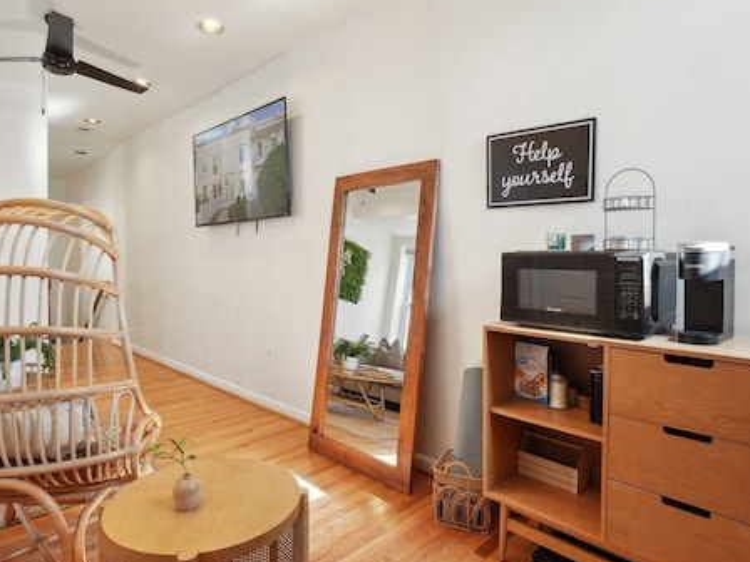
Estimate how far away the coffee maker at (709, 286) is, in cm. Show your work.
Edge pixels: (706, 241), (704, 344)
True size ≈ 30.8 cm
Apparent size = √((706 − 704)² + (344 − 241)²) = 103 px
Focal length ≈ 460 px
Depth = focal length × true size / apparent size = 460 × 30.8 / 103 = 137.6 cm
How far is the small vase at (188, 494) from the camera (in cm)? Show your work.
Edge pixels: (186, 472), (186, 511)
True size ≈ 10.0 cm
Apparent size = 511 − 472 = 39 px
Depth = focal length × true size / apparent size = 460 × 10.0 / 39 = 117.9 cm
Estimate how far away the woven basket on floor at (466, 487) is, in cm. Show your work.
Edge pixels: (451, 450), (452, 527)
True size ≈ 32.3 cm
Apparent size = √((452 − 451)² + (527 − 450)²) = 77 px
Depth = focal length × true size / apparent size = 460 × 32.3 / 77 = 193.0 cm
